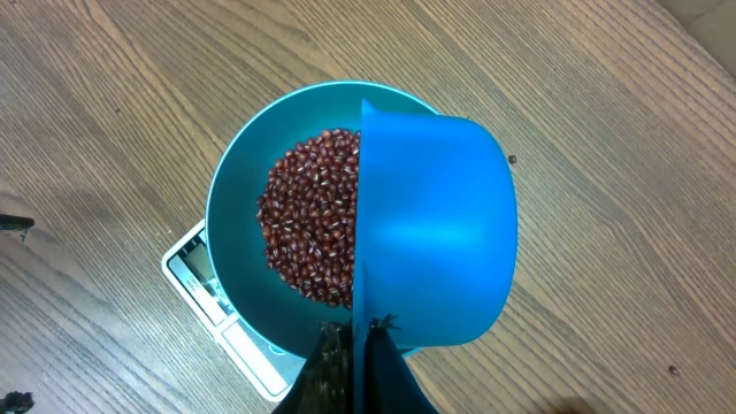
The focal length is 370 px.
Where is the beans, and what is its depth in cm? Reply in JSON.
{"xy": [305, 219], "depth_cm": 25.8}
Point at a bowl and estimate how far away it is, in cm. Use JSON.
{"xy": [224, 219], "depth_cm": 22.9}
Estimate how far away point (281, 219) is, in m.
0.257
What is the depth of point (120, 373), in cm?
31.4
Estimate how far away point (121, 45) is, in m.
0.329
